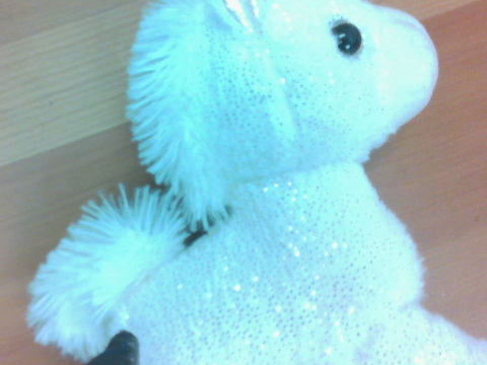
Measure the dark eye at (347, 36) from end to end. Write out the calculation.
Real size ~ 1.0 cm
Endpoints: (342, 23), (354, 53)
Apparent size = sqrt((354 - 342)**2 + (53 - 23)**2) = 32 px
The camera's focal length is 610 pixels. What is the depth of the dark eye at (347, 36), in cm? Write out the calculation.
Depth = focal length * real size / apparent size = 610 * 1.0 / 32 = 19.1 cm
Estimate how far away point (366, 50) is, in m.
0.197
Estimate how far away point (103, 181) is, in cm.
23.9
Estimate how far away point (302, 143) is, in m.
0.194
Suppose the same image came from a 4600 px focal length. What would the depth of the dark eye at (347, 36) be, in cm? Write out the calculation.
Depth = focal length * real size / apparent size = 4600 * 1.0 / 32 = 143.8 cm
